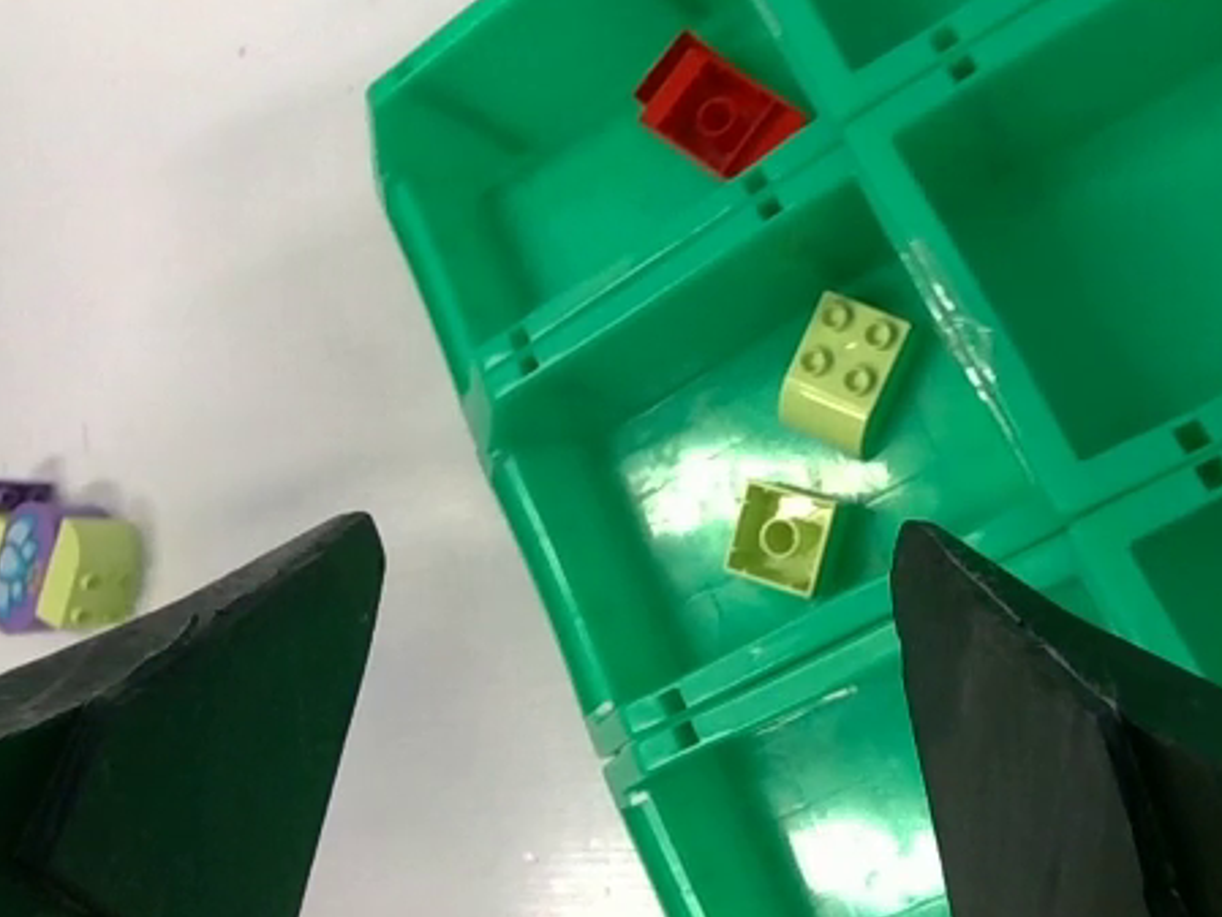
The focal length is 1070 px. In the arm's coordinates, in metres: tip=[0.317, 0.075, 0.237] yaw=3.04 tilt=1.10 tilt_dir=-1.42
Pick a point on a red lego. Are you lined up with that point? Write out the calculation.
Red lego: pixel (698, 102)
Spot straight below the gripper: (967, 571)
Offset right in the picture ≈ -0.071 m
Offset up in the picture ≈ 0.155 m
Picture right, in the arm's axes = (cos(yaw), sin(yaw)) = (cos(3.04), sin(3.04)) = (-0.995, 0.101)
Picture up, in the arm's axes = (-sin(yaw), cos(yaw)) = (-0.101, -0.995)
Move = offset right × picture right + offset up × picture up = -0.071 × (-0.995, 0.101) + 0.155 × (-0.101, -0.995) = (0.055, -0.161) m
Goal = tip + move = (0.317, 0.075) + (0.055, -0.161) = (0.372, -0.086) m
Distance to move = √(0.055² + (-0.161)²) = 0.170 m
Lined up (within 0.02 m)? 0.170 ≥ 0.02, so no
